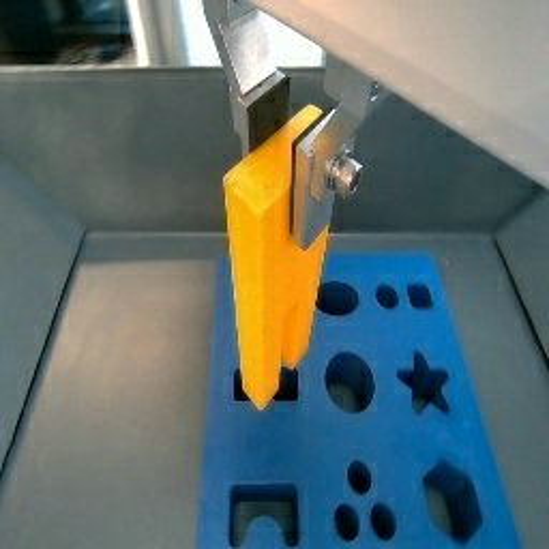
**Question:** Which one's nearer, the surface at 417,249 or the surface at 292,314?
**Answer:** The surface at 292,314

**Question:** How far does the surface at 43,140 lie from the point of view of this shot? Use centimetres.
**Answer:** ~37.5 centimetres

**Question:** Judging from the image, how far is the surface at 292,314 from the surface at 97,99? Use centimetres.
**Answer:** ~29.5 centimetres

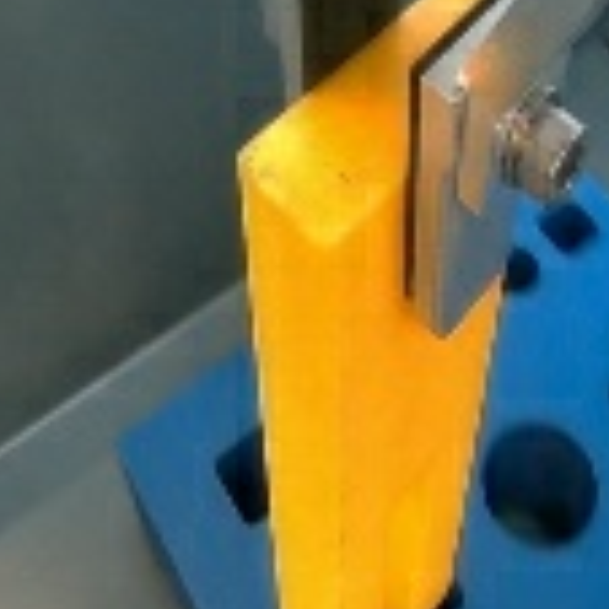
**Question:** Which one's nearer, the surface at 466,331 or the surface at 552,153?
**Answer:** The surface at 552,153

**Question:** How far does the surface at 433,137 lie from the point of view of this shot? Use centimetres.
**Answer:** ~12.5 centimetres

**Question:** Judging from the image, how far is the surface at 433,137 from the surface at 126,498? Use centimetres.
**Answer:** ~28.1 centimetres

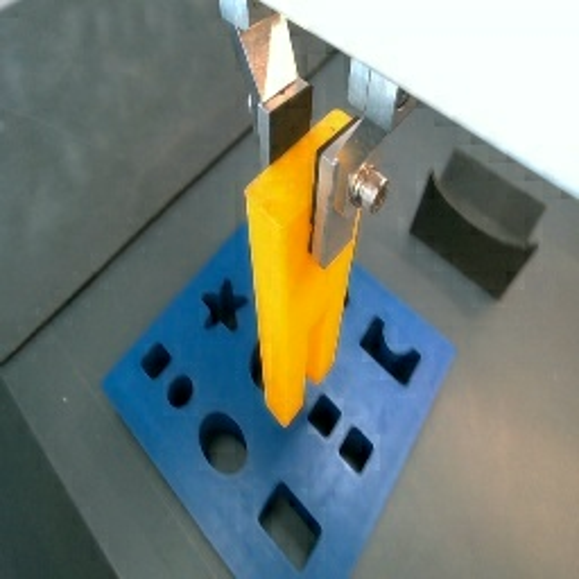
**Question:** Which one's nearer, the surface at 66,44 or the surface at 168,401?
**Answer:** The surface at 168,401

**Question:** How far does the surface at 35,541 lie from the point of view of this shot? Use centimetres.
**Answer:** ~25.5 centimetres

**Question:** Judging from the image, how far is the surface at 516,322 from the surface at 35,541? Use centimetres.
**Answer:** ~47.6 centimetres

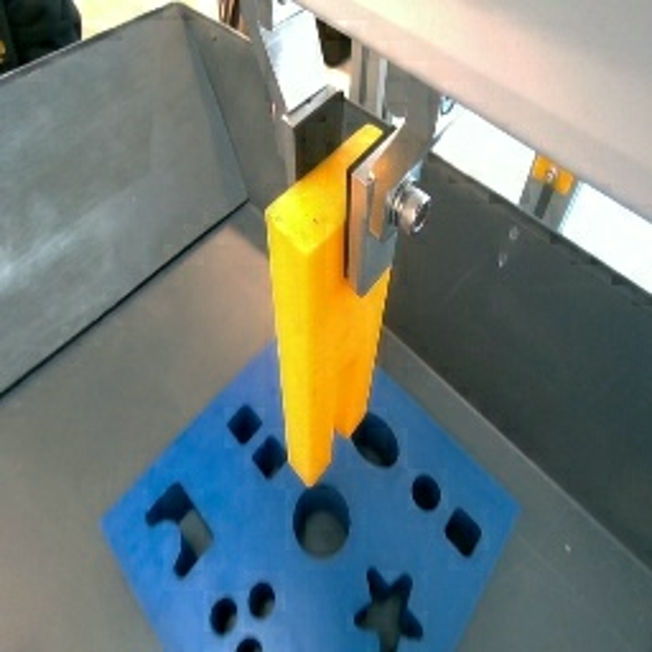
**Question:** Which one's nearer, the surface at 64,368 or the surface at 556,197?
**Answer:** The surface at 556,197

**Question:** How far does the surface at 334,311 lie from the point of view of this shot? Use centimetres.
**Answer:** ~15.8 centimetres

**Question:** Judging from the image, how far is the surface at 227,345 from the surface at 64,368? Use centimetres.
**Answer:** ~17.4 centimetres

